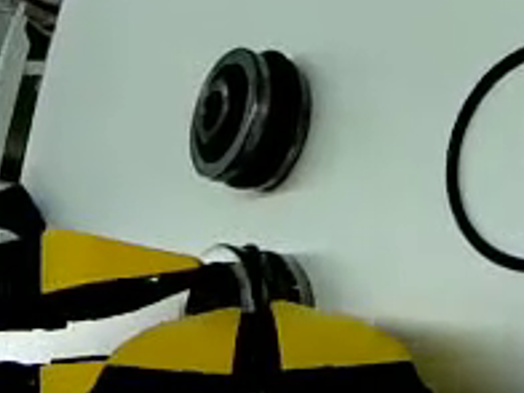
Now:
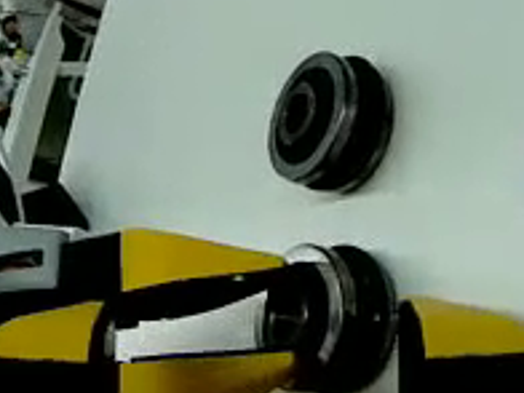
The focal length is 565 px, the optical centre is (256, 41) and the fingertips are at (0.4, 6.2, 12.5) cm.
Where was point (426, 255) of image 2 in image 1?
[339, 256]
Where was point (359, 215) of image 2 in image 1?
[276, 213]
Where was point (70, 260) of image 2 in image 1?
out of view
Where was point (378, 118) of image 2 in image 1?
[294, 114]
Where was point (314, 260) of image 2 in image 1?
[228, 261]
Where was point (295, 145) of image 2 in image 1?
[211, 143]
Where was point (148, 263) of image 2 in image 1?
[67, 264]
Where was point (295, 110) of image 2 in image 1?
[211, 108]
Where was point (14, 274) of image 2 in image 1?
out of view
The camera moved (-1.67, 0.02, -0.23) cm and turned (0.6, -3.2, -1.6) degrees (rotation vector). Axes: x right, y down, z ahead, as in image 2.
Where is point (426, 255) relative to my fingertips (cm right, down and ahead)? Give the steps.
Match in image 1: (339, 256)
Lens distortion: too large to triangulate
Estimated depth ≈ 13.1 cm
Right of the camera ≈ 4.3 cm
Down from the camera ≈ 5.4 cm
From the fingertips = (right, down, depth) - fingertips = (4.3, 5.4, 13.1) - (0.4, 6.2, 12.5) = (3.9, -0.8, 0.6) cm
If I closed now, would that point be between the fingertips? maybe
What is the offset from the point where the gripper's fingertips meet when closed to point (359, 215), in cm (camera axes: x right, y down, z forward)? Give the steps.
Match in image 1: (276, 213)
Lens distortion: too large to triangulate
Estimated depth ≈ 16.1 cm
Right of the camera ≈ 3.1 cm
Down from the camera ≈ 5.2 cm
From the fingertips = (right, down, depth) - fingertips = (3.1, 5.2, 16.1) - (0.4, 6.2, 12.5) = (2.7, -1.0, 3.6) cm
If I closed now, would that point be between the fingertips? no
